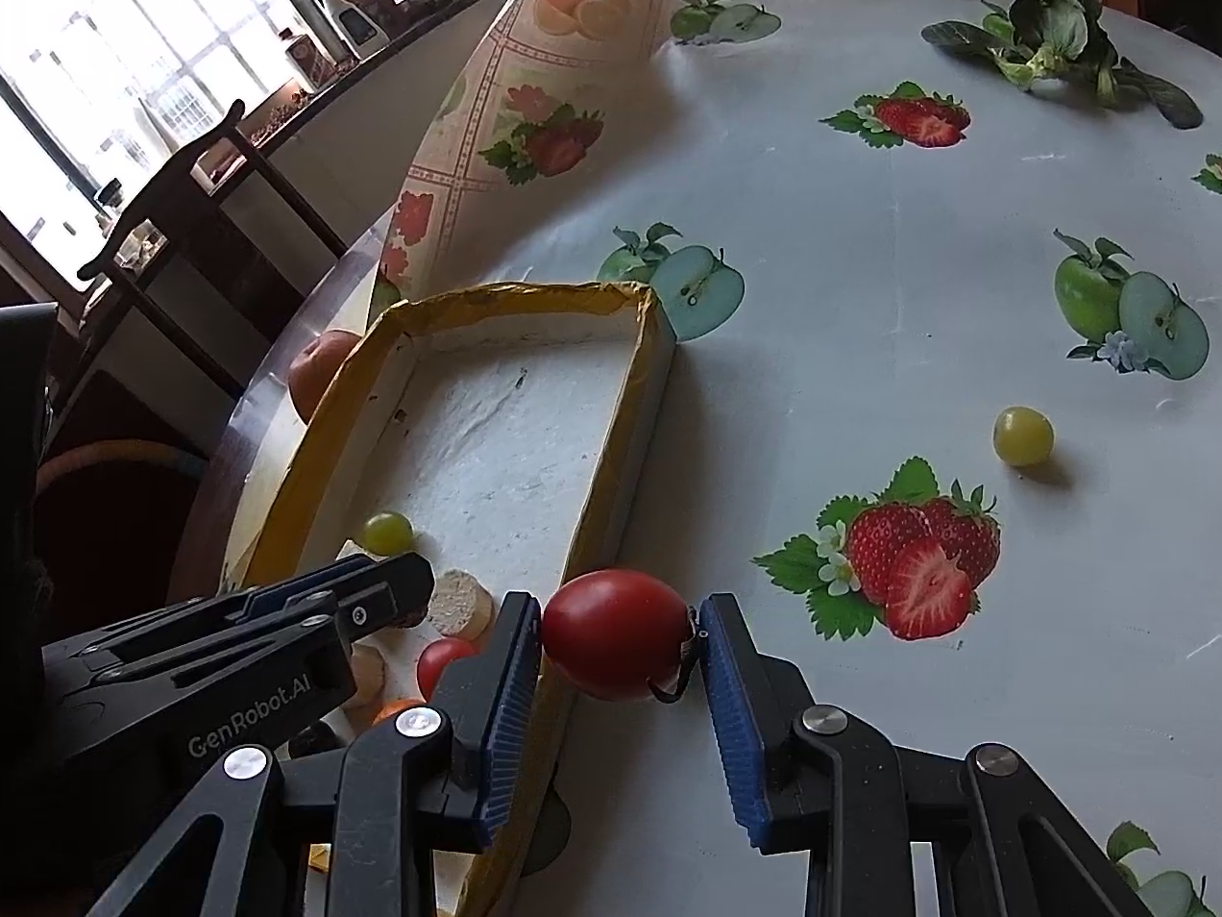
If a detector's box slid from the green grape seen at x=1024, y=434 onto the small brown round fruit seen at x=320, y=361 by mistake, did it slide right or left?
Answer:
Left
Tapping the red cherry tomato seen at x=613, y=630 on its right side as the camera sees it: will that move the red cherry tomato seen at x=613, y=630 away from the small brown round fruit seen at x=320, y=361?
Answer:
No
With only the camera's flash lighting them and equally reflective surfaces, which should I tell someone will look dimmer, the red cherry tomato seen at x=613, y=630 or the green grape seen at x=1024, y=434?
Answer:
The green grape
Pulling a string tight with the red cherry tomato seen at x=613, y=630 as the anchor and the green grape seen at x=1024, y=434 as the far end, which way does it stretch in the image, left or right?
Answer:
Right
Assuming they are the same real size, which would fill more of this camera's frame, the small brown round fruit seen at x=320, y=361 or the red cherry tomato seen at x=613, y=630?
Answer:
The red cherry tomato
